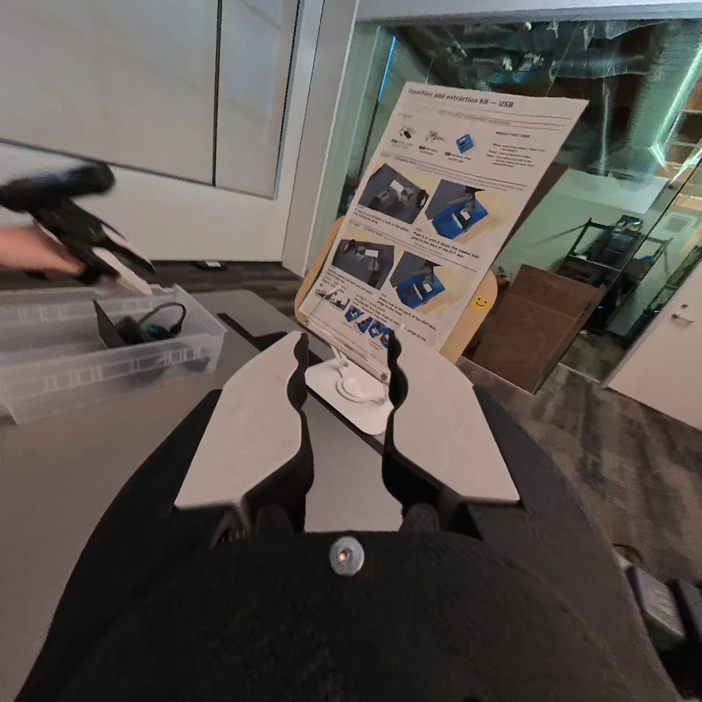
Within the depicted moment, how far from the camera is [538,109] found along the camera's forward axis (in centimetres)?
39.4

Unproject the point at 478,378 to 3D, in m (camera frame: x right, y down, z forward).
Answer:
(1.111, 0.237, 2.561)

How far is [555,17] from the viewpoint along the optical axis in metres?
1.940

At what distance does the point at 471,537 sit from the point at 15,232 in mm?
566

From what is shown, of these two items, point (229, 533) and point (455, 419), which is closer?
point (229, 533)

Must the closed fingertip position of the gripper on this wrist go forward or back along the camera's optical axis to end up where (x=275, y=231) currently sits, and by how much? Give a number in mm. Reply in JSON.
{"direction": "forward", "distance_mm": 3414}

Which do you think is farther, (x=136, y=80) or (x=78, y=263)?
(x=136, y=80)

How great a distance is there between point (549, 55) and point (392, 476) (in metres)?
4.705

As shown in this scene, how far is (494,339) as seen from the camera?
2.644 meters

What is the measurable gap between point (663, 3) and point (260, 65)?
2818 mm

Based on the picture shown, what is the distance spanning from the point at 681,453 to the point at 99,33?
5175 millimetres

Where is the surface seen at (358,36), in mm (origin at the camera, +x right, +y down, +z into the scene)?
(71, -3000, 2806)

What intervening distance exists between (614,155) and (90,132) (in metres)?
6.835

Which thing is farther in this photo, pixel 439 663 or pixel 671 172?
pixel 671 172

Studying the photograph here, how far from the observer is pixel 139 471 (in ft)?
0.224

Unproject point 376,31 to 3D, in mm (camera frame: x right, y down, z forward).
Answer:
(236, -3012, 2781)

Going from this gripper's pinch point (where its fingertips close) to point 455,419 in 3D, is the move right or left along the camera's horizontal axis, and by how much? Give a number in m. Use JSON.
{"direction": "right", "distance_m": 0.030}

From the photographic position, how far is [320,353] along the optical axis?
76.2 cm

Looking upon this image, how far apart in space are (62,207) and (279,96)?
11.233 ft

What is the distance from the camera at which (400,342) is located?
116 mm

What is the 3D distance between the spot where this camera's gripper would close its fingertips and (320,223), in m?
3.806

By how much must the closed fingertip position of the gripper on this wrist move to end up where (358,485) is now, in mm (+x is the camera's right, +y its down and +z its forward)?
(13, 215, 311)

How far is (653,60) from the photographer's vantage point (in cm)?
270.3

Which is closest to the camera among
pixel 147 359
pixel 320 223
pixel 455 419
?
pixel 455 419

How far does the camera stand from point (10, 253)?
0.358m

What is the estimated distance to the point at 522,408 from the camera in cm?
229.3

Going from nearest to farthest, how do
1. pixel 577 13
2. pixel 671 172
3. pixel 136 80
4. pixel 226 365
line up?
pixel 226 365 < pixel 577 13 < pixel 136 80 < pixel 671 172
